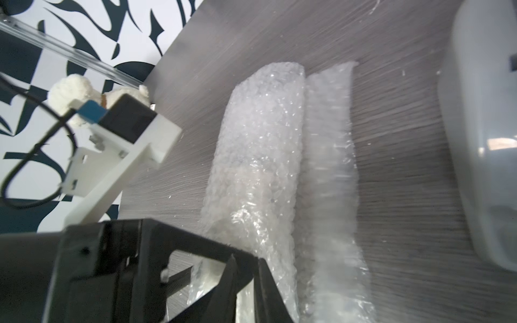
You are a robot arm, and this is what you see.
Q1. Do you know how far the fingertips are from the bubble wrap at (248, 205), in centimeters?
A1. ~4.7 cm

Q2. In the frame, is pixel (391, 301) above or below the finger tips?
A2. below

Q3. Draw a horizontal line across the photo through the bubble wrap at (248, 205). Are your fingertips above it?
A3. no

